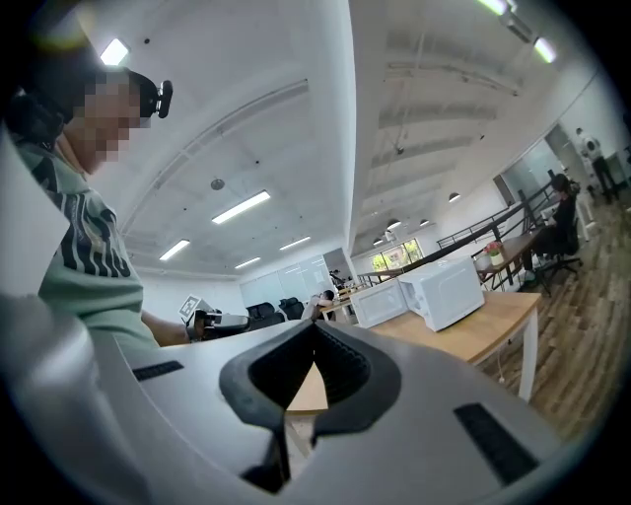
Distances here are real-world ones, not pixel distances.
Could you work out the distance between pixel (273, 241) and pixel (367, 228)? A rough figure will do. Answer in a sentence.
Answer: I get 4.5 m.
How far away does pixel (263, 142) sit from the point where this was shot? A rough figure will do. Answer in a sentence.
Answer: Its depth is about 2.2 m.
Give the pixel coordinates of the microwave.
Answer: (448, 290)
